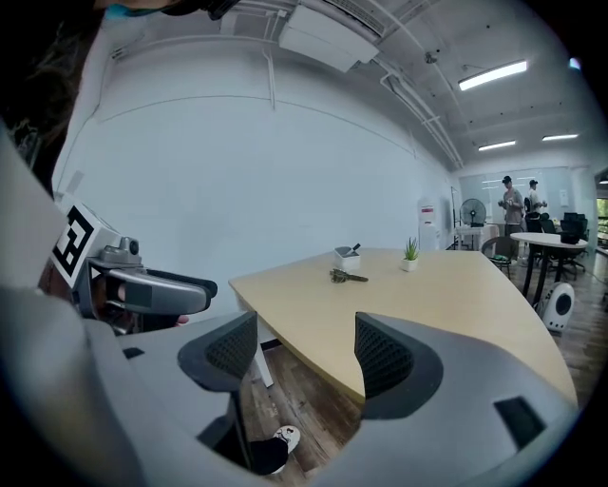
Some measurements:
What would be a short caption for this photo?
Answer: Gripper facing an office table
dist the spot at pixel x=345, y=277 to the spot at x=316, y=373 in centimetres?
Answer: 34.9
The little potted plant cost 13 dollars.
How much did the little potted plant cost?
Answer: The little potted plant cost 13 dollars.
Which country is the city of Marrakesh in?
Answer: Morocco
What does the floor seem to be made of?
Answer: Wood or wood-look planks
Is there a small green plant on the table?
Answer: Yes, there is.
